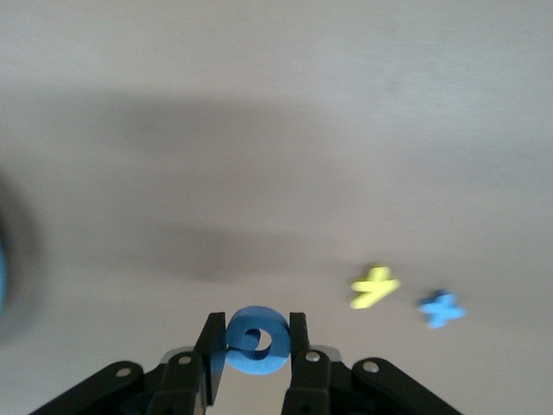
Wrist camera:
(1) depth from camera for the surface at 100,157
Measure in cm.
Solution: Estimated at 23.1cm.
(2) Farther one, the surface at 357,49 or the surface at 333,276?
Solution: The surface at 333,276.
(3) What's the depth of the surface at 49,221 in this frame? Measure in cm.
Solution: About 24.6cm from the camera.
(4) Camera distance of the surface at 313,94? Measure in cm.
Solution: 21.6cm from the camera.
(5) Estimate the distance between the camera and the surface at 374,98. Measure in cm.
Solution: About 21.6cm from the camera.
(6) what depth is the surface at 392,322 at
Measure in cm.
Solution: That's 26.6cm.
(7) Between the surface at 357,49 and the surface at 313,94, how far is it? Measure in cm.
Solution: I'd say 3.8cm.
